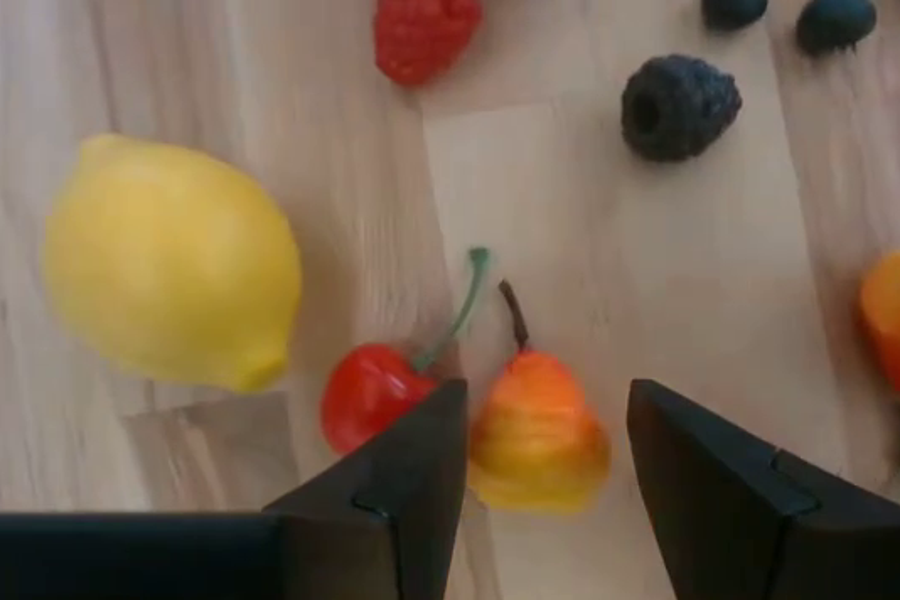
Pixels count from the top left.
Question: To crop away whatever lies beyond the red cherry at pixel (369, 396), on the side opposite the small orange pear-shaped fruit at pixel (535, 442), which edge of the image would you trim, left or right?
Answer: left

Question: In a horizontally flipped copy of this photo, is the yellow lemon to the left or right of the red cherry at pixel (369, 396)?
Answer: right

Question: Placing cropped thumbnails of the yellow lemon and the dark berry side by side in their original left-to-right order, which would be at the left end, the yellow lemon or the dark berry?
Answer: the yellow lemon

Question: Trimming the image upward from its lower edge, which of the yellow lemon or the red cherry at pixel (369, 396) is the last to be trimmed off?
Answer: the yellow lemon

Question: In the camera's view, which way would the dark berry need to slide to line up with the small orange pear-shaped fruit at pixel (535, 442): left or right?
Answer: left

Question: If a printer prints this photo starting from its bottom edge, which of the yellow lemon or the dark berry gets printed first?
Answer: the yellow lemon

